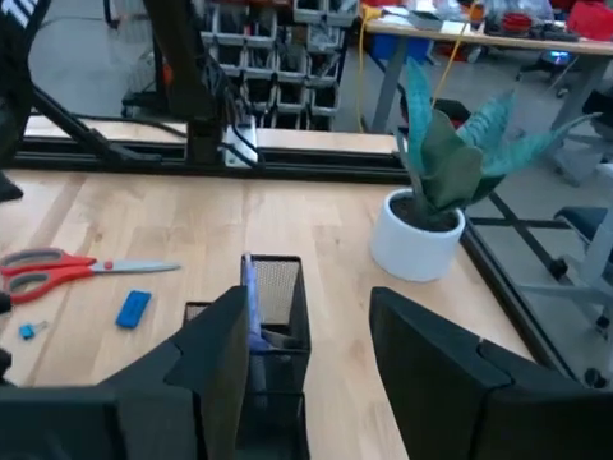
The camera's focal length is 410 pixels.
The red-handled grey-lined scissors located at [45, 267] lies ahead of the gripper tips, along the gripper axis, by 30.9 centimetres.
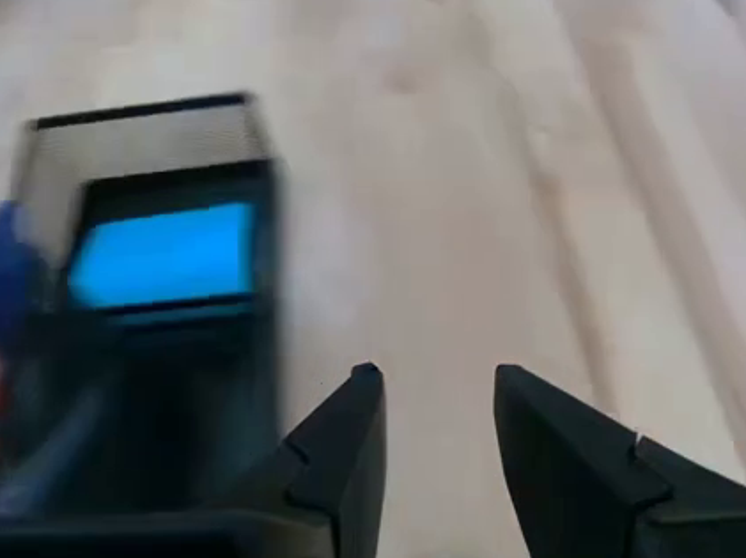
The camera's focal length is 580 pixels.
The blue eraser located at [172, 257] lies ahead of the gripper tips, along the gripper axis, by 16.6 centimetres.
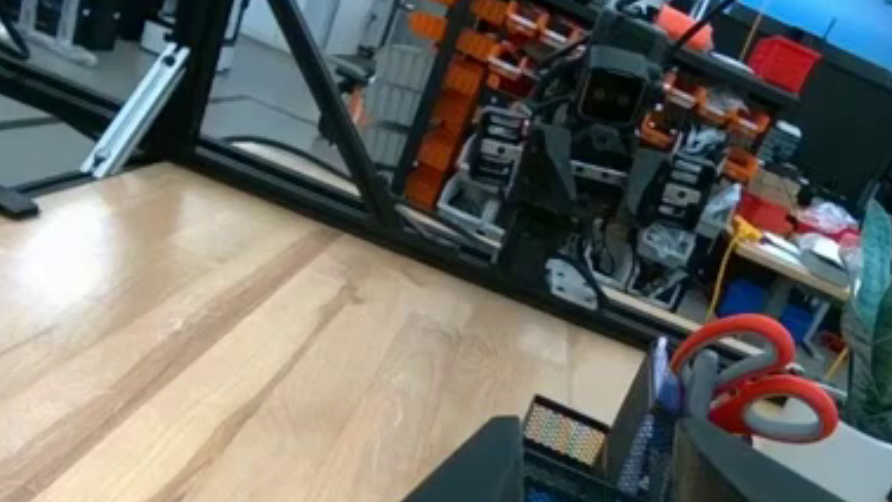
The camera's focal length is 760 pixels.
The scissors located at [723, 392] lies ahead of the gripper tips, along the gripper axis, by 22.4 centimetres.
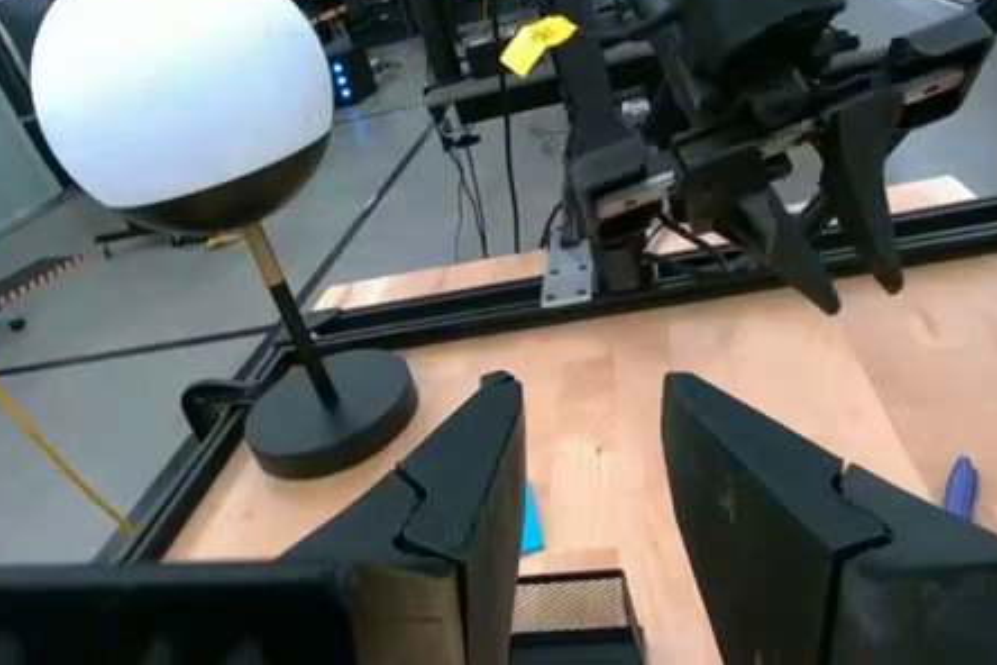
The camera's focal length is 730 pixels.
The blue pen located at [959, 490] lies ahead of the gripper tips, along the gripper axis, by 25.2 centimetres.
